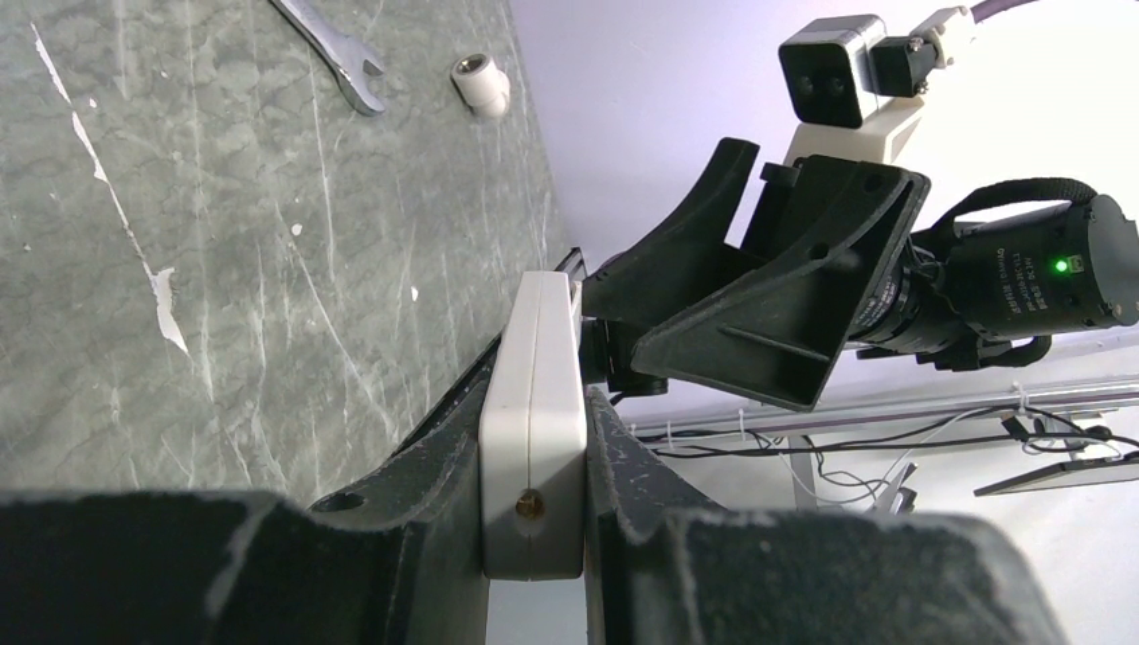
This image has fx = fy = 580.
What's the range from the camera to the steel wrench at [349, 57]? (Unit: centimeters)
34.0 cm.

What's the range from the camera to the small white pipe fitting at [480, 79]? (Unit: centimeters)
49.4 cm.

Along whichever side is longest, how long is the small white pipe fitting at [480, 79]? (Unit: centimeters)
5.9 cm.

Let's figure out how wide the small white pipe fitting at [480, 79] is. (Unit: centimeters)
4.1 cm.

